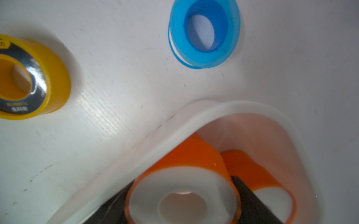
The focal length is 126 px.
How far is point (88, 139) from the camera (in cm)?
12.1
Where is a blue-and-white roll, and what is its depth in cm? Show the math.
Location: (231, 35)
Edge pixels: (168, 34), (239, 34)
Apparent size = 239 - 168 = 71 px
Physical size ≈ 5.5 cm
Depth = focal length × physical size / apparent size = 126 × 5.5 / 71 = 9.8 cm
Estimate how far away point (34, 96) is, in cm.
9.1
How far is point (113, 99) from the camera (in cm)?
11.6
